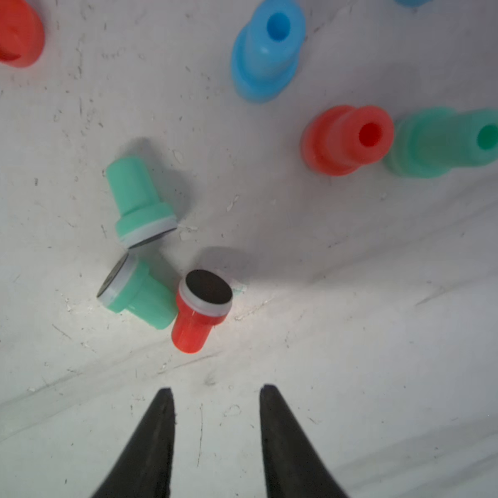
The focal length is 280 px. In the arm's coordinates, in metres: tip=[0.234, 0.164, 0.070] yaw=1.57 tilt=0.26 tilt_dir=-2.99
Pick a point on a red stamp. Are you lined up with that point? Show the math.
Red stamp: pixel (199, 310)
Spot straight below the gripper: (221, 320)
Offset right in the image ≈ -0.009 m
Offset up in the image ≈ 0.017 m
Image right, in the arm's axes = (cos(yaw), sin(yaw)) = (cos(1.57), sin(1.57)) = (0.001, 1.000)
Image up, in the arm's axes = (-sin(yaw), cos(yaw)) = (-1.000, 0.001)
Move = offset right · image right + offset up · image up = -0.009 · (0.001, 1.000) + 0.017 · (-1.000, 0.001) = (-0.017, -0.009) m
Target = tip + move = (0.234, 0.164) + (-0.017, -0.009) = (0.217, 0.155) m
Distance to move = √((-0.017)² + (-0.009)²) = 0.019 m
Lined up (within 0.02 m)? 0.019 < 0.02, so yes
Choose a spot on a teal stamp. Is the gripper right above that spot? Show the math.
Teal stamp: pixel (138, 293)
Spot straight below the gripper: (221, 320)
Offset right in the image ≈ -0.037 m
Offset up in the image ≈ 0.023 m
Image right, in the arm's axes = (cos(yaw), sin(yaw)) = (cos(1.57), sin(1.57)) = (0.001, 1.000)
Image up, in the arm's axes = (-sin(yaw), cos(yaw)) = (-1.000, 0.001)
Move = offset right · image right + offset up · image up = -0.037 · (0.001, 1.000) + 0.023 · (-1.000, 0.001) = (-0.023, -0.037) m
Target = tip + move = (0.234, 0.164) + (-0.023, -0.037) = (0.211, 0.127) m
Distance to move = √((-0.023)² + (-0.037)²) = 0.044 m
Lined up (within 0.02 m)? 0.044 ≥ 0.02, so no
